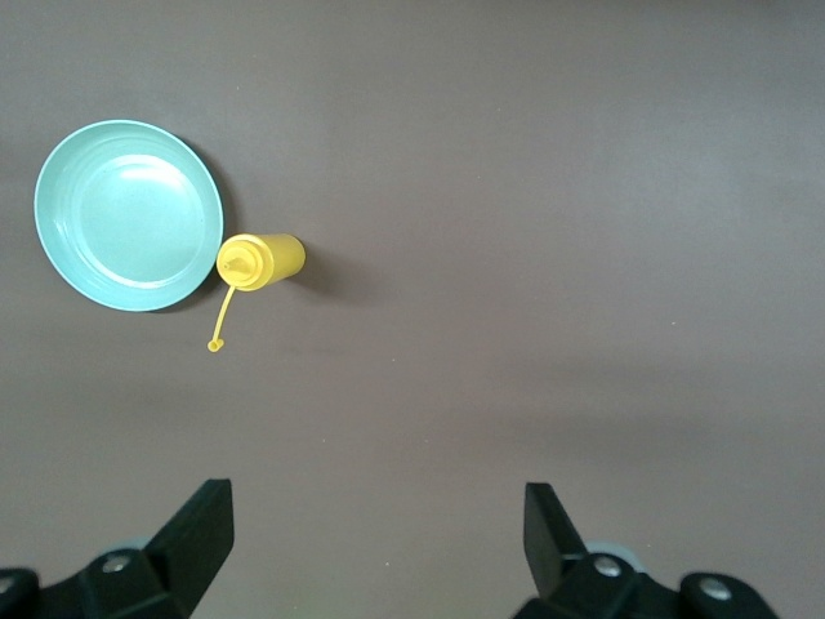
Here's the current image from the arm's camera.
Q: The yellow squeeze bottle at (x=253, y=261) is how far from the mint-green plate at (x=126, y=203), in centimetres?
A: Roughly 23.4 centimetres
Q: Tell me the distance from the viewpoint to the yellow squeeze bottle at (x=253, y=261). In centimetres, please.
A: Roughly 41.0 centimetres
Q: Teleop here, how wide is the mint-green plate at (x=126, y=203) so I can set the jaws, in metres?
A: Roughly 0.197 metres
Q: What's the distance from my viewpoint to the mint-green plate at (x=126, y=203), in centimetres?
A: Roughly 53.8 centimetres
